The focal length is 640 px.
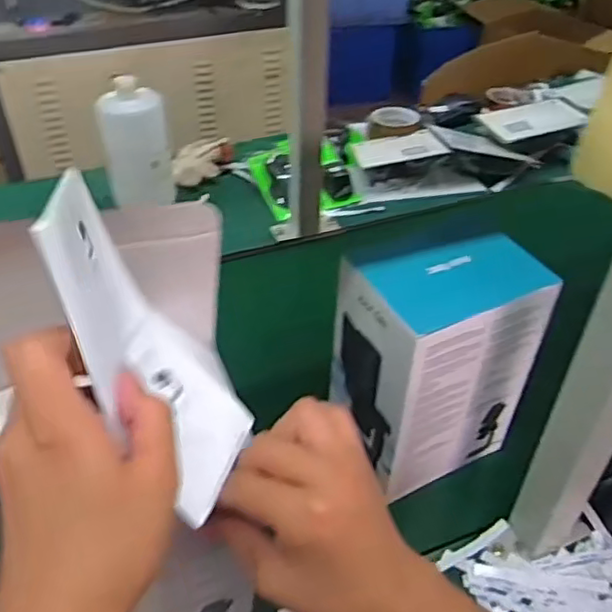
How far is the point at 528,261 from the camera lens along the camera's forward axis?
0.555 meters

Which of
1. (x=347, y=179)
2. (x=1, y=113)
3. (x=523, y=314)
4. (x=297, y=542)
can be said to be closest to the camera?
(x=297, y=542)

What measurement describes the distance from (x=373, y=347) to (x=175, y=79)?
1.688 meters

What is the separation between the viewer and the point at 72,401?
271 millimetres

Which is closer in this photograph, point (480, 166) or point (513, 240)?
point (513, 240)

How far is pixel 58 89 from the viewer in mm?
1906

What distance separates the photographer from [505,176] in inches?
42.22

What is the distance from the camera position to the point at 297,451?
36.2 centimetres

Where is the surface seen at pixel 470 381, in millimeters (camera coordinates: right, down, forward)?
(145, 67, 567)

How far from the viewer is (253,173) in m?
1.087

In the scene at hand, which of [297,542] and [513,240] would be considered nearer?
[297,542]

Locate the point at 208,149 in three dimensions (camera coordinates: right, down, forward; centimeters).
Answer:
(-16.9, -27.1, 111.3)

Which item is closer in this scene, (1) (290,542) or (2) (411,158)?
(1) (290,542)

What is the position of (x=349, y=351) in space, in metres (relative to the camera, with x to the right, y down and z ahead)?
(0.040, 0.042, 0.593)

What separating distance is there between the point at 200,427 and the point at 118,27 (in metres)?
1.847

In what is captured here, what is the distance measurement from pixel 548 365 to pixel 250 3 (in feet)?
5.541

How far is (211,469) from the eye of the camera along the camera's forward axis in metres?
0.348

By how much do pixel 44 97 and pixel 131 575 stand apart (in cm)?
192.7

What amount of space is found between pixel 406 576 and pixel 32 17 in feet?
6.367

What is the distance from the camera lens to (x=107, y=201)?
43.03 inches

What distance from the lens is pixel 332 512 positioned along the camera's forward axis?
1.068ft

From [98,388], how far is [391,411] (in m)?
0.316

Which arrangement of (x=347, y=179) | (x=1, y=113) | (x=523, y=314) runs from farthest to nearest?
(x=1, y=113), (x=347, y=179), (x=523, y=314)
